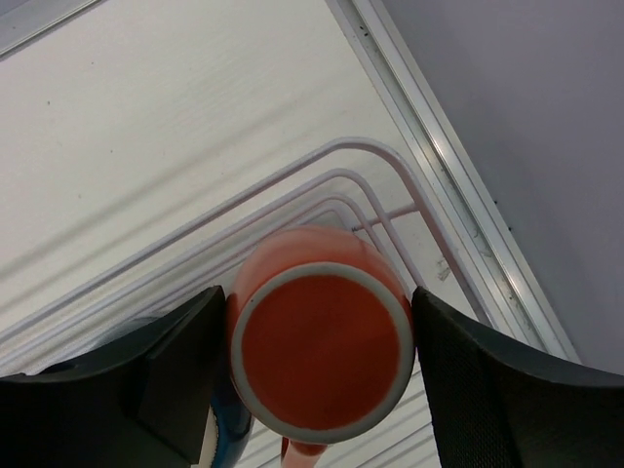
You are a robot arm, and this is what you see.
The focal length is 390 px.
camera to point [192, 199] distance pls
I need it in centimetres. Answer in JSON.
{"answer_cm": 23.6}
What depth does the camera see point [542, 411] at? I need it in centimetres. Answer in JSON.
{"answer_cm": 6.1}
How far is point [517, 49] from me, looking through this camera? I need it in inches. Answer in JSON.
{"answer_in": 8.2}
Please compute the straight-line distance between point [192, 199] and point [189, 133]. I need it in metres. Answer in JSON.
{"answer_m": 0.041}
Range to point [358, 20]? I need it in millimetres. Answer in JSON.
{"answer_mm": 246}
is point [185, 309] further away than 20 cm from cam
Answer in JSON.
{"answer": false}
